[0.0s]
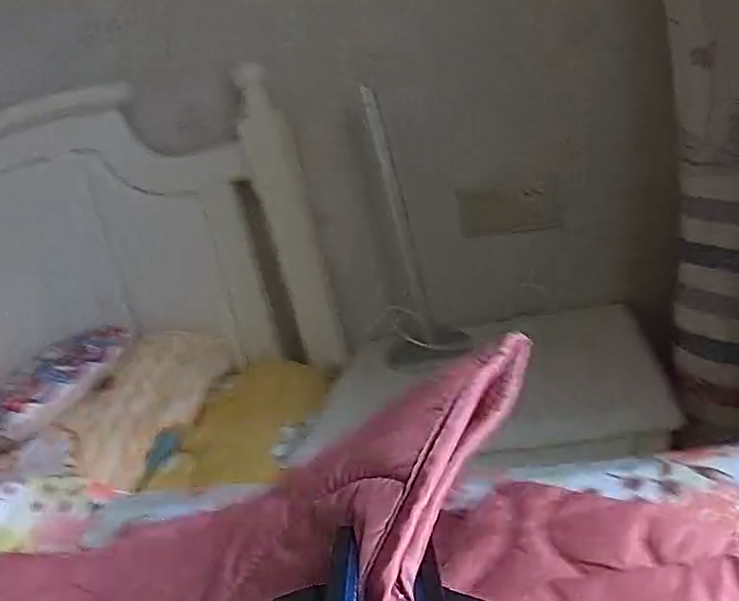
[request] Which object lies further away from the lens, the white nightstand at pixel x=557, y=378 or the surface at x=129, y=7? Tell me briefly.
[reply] The surface at x=129, y=7, I'd say.
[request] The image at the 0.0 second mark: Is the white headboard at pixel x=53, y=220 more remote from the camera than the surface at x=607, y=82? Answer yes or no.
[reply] Yes
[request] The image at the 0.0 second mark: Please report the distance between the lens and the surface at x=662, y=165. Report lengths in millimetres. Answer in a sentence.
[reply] It's roughly 968 mm from the lens.
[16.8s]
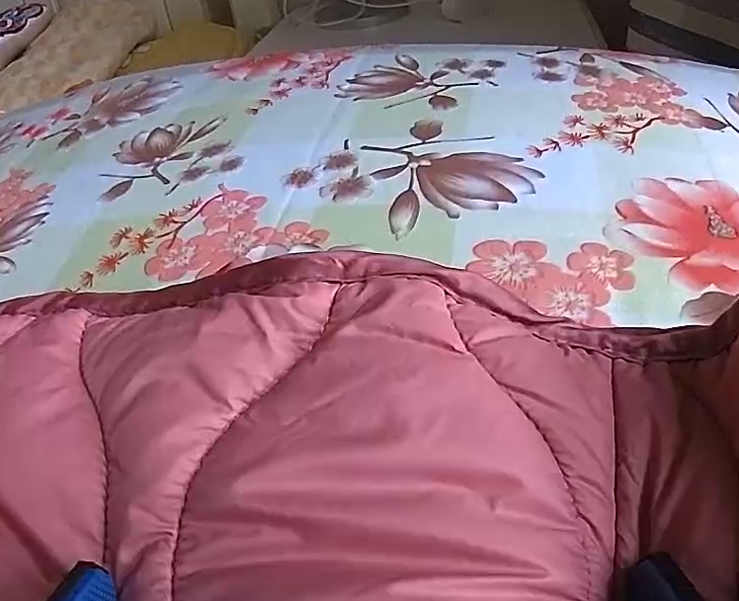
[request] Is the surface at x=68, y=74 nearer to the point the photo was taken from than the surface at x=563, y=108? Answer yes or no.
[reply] No
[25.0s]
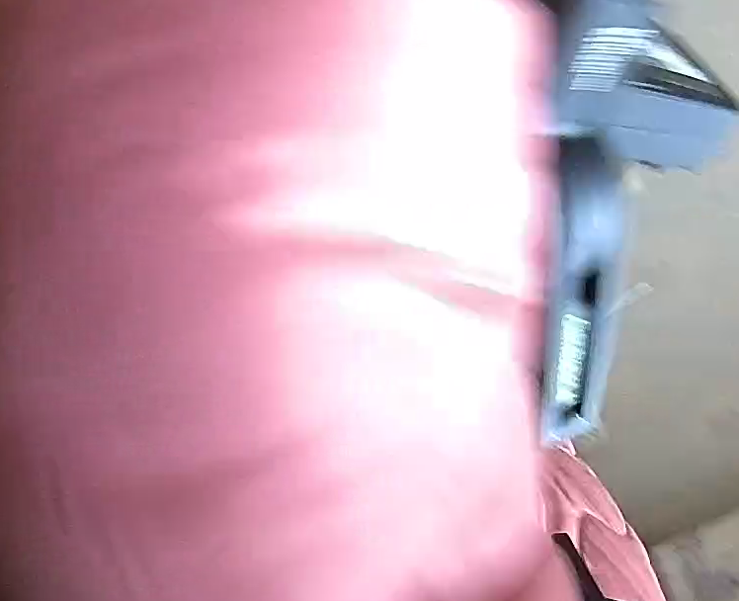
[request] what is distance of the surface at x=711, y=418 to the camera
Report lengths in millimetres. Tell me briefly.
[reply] 1126 mm or so.
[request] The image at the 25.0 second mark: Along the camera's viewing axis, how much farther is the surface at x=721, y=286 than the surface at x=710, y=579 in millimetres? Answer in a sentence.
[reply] The gap is 302 mm.
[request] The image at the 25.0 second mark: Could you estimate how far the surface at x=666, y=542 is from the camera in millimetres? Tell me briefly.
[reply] Approximately 911 mm.
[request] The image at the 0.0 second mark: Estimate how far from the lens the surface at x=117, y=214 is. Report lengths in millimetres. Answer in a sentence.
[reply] I'd say 1181 mm.
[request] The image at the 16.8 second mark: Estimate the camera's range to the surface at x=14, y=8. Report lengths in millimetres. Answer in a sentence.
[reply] I'd estimate 904 mm.
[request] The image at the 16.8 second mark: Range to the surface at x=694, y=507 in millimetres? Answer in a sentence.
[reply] I'd estimate 110 mm.
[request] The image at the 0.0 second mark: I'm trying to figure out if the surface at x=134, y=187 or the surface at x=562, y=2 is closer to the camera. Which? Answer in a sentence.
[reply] The surface at x=562, y=2 is nearer.
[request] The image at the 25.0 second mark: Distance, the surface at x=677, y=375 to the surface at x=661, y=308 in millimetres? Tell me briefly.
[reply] About 142 mm apart.
